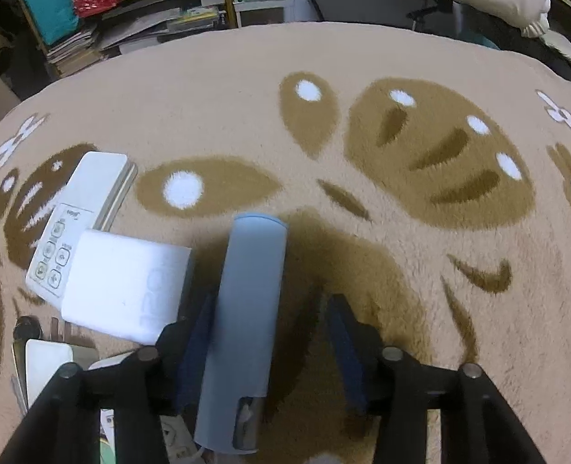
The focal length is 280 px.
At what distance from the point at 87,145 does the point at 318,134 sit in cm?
18.8

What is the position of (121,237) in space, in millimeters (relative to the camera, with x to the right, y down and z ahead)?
(-82, 3, 124)

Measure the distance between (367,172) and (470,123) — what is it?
0.403 ft

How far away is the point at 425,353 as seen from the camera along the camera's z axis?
0.388 ft

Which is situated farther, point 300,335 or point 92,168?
point 92,168

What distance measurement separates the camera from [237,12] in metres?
0.687

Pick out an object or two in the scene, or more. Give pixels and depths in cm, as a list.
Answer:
- white block (120, 285): 11.3 cm
- patterned beige carpet (362, 62): 23.0 cm

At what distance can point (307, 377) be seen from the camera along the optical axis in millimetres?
118

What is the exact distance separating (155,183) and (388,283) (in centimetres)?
15.2

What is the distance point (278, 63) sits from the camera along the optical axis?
8.98 inches

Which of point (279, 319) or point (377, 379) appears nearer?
point (377, 379)

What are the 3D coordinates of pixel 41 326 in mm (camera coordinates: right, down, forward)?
(-157, 63, 123)

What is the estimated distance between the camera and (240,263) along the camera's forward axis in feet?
0.396

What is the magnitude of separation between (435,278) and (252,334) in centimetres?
9.9

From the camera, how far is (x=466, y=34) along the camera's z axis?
3.028 ft

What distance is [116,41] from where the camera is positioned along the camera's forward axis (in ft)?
2.156

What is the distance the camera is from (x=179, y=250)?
124 mm

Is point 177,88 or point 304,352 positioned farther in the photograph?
point 177,88
